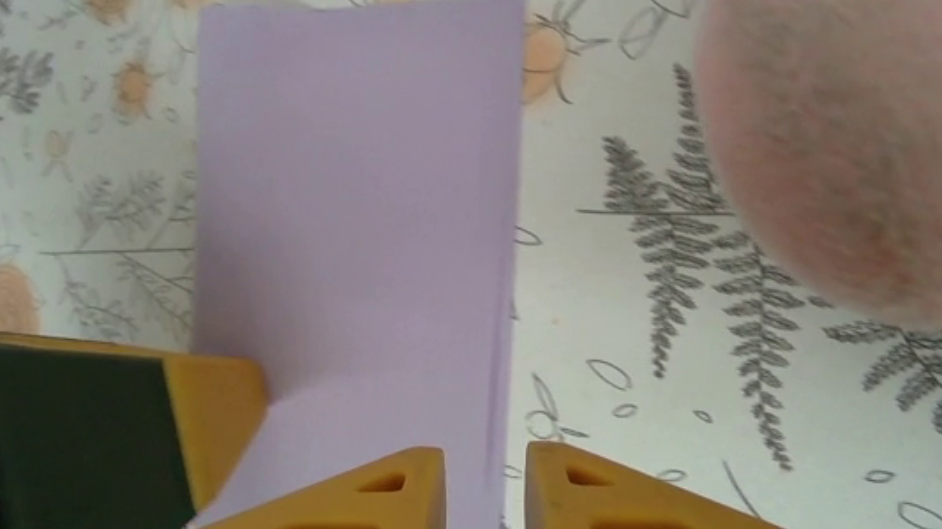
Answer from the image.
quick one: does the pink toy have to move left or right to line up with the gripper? left
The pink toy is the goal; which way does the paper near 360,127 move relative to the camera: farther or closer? closer
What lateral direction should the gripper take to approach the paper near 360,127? left
